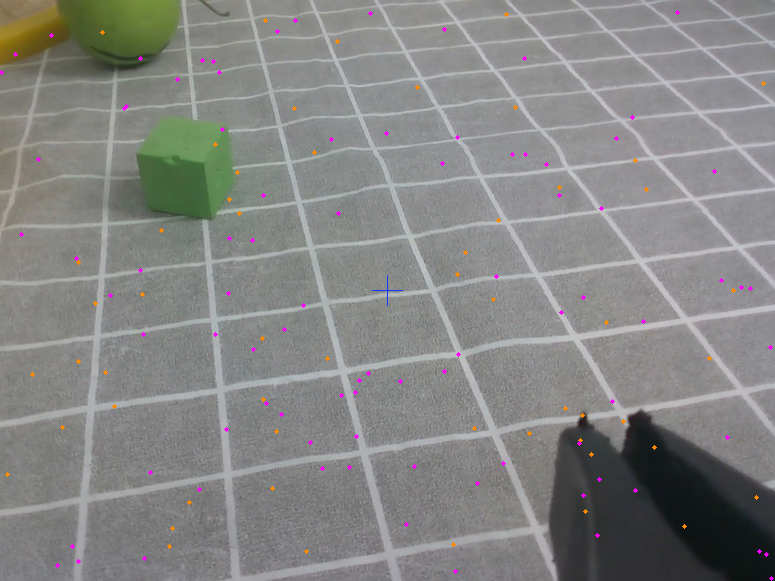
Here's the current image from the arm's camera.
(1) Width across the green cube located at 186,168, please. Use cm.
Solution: About 4.9 cm.
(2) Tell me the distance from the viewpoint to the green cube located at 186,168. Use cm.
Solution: About 34.2 cm.
